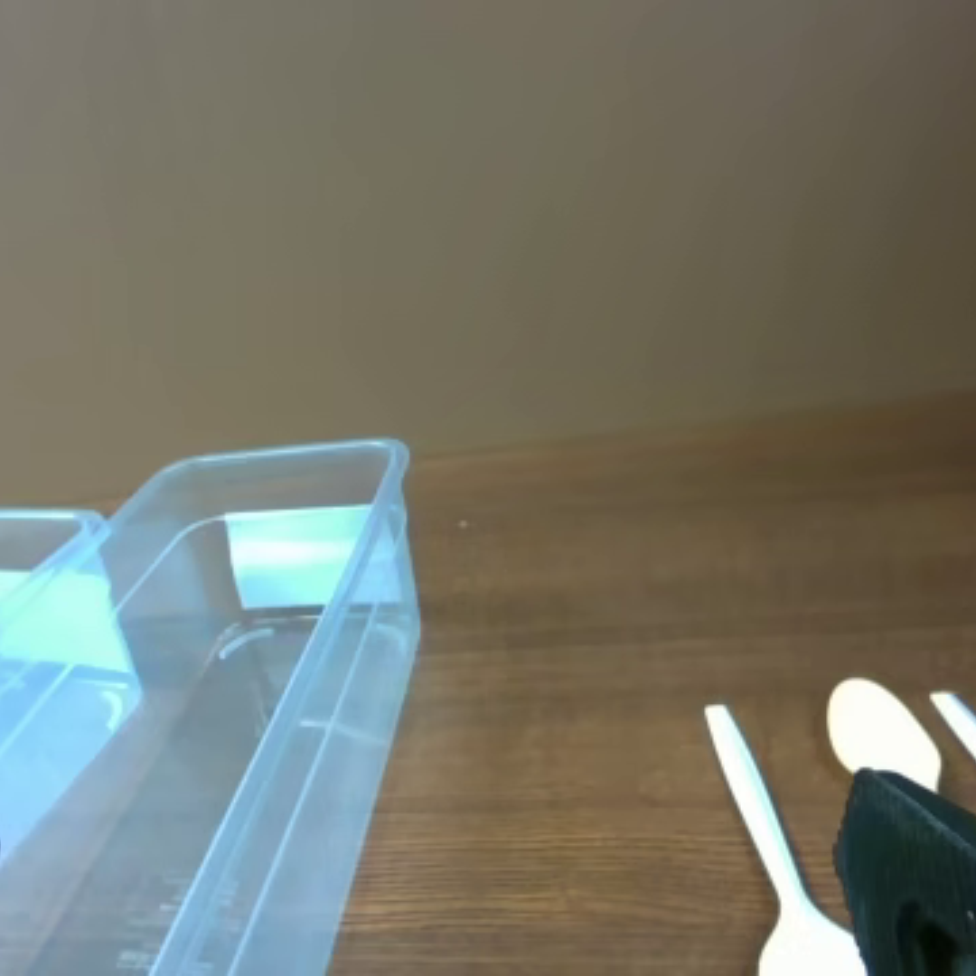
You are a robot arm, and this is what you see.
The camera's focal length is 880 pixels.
To get my fingers lined up with the pale handle near 741,776, which way and how far do I move sideways (centimeters)? 12.1 to the right
How far away along the pointing direction is the pale handle near 741,776 from the gripper fingertips (centimeters)? 18.0
